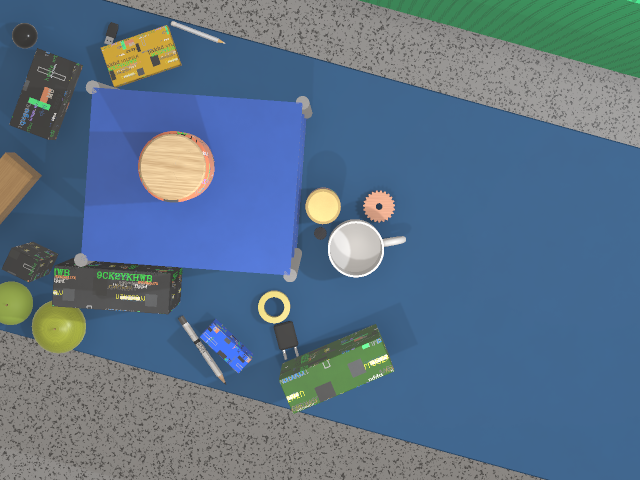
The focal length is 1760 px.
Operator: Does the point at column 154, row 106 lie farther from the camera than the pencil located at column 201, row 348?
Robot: no
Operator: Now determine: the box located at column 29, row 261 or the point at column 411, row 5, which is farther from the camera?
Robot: the point at column 411, row 5
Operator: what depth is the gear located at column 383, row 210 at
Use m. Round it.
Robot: 2.8 metres
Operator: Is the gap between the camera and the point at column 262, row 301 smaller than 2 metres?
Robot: no
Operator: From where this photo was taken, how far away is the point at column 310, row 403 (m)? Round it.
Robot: 2.6 metres
